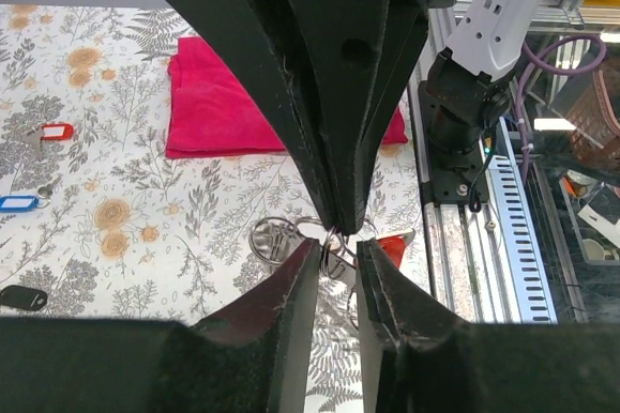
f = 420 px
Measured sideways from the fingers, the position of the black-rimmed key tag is 34.0cm to the left.
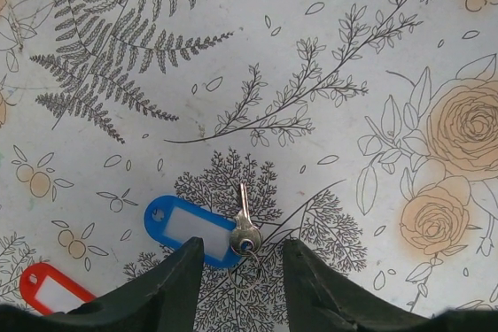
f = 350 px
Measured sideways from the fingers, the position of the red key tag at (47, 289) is 9.8cm to the left.
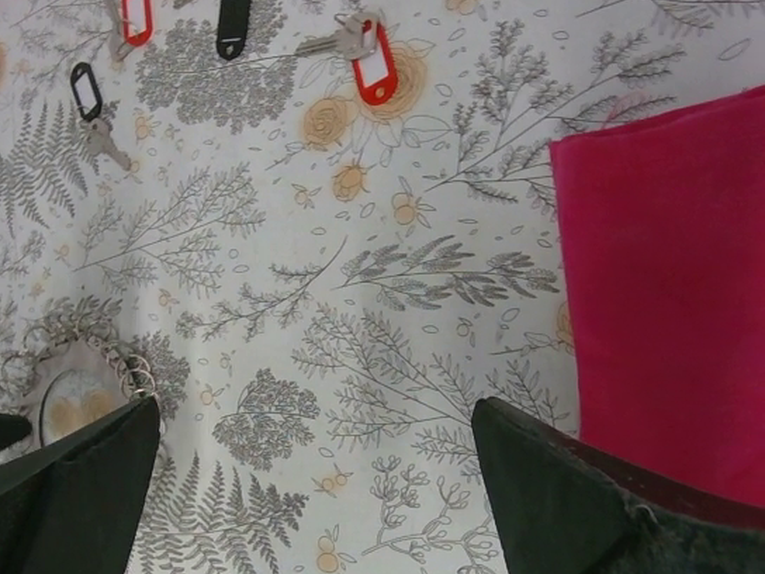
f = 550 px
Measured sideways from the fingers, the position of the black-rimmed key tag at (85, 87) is 17.3cm to the left.
